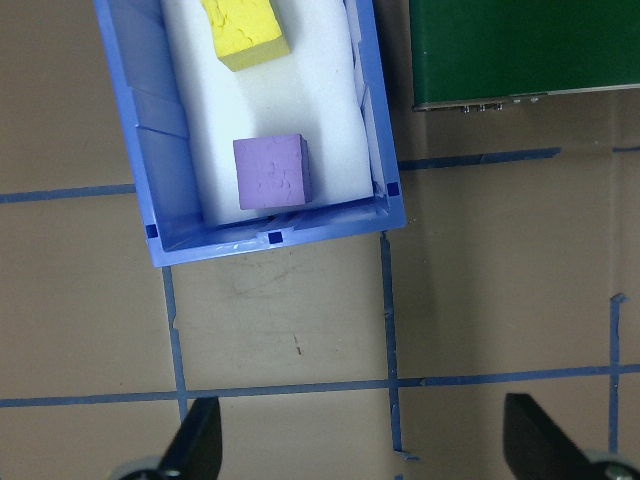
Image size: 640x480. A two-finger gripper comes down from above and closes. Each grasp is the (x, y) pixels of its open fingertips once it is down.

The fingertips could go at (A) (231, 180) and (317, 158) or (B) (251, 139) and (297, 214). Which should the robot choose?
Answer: A

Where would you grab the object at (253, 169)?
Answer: [[231, 176], [317, 169]]

